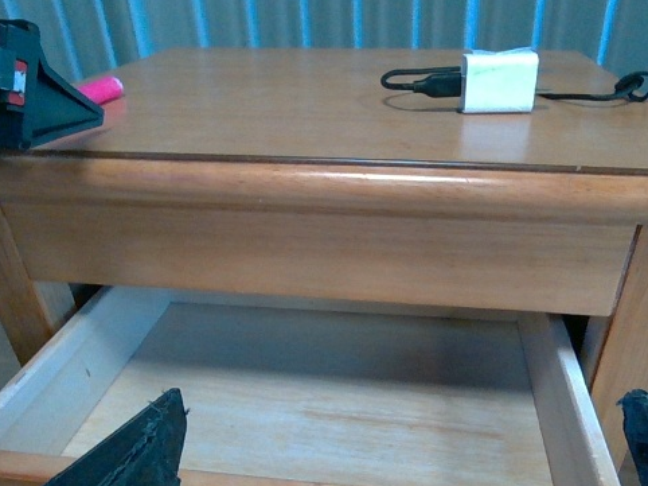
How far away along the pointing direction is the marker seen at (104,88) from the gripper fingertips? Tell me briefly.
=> The marker seen at (104,88) is 358 millimeters ahead.
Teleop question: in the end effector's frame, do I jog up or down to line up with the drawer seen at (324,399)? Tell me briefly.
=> Move the gripper down.
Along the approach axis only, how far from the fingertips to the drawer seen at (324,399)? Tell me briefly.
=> About 247 millimeters along the axis.
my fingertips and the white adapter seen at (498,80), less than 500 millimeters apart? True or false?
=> True
